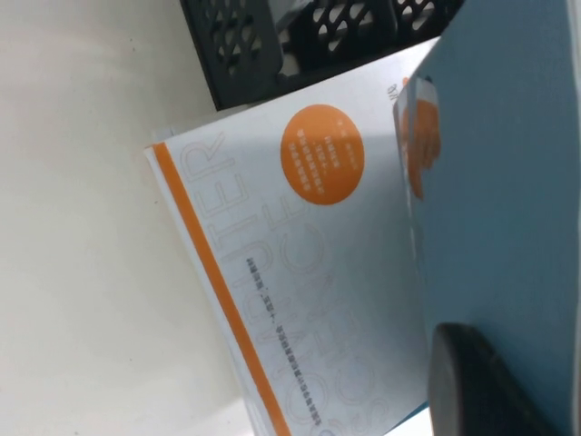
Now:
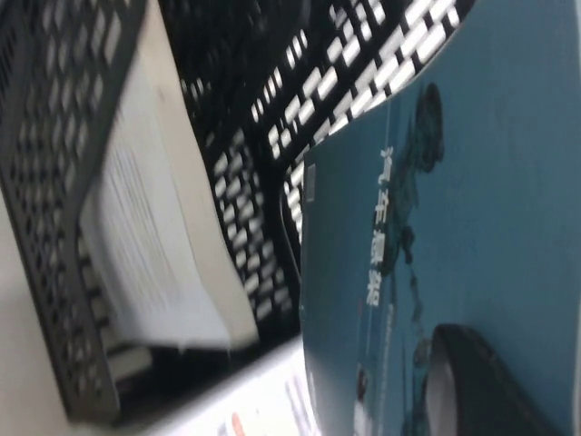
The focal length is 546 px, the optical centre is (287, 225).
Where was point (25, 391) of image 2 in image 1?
[185, 91]
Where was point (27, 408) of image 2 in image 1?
[188, 107]
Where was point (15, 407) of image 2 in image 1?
[177, 104]
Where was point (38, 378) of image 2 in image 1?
[197, 79]
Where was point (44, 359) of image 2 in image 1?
[201, 60]
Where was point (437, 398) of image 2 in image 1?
on the gripper
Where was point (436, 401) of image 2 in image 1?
on the gripper
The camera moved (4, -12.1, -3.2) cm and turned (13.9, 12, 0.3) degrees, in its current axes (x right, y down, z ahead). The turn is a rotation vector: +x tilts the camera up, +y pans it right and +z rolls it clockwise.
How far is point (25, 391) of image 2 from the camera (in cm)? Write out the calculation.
Match in image 1: (185, 91)
Lens distortion: small
With the camera's turn undone = (185, 91) rotated by (-13.9, -12, -0.3) degrees = (64, 223)
Disparity in y = 223 - 391 = -168 px
Pixels from centre = 223 - 225 = -2 px
Depth = (focal length * move down - pixels from centre * move ahead) / disparity = (546 * (-12.1) - (-2) * (-3.2)) / (-168) = (-6606.6 - 6.4) / (-168) = -6613 / (-168) = 39.4 cm
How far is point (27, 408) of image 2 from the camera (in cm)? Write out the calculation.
Match in image 1: (188, 107)
Lens distortion: small
With the camera's turn undone = (188, 107) rotated by (-13.9, -12, -0.3) degrees = (66, 239)
Disparity in y = 239 - 408 = -169 px
Pixels from centre = 239 - 225 = 14 px
Depth = (focal length * move down - pixels from centre * move ahead) / disparity = (546 * (-12.1) - 14 * (-3.2)) / (-169) = (-6606.6 - (-44.8)) / (-169) = -6561.8 / (-169) = 38.8 cm
